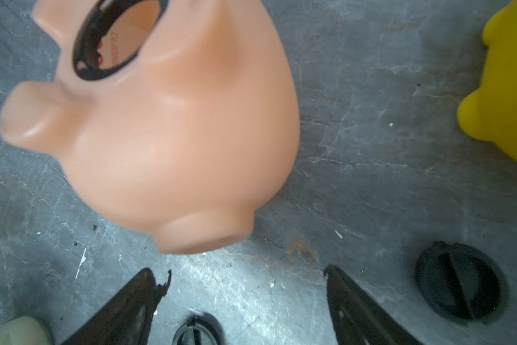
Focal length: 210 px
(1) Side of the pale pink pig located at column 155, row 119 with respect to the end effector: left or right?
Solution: Left.
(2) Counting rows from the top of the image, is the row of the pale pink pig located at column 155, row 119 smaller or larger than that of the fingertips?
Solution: Smaller.
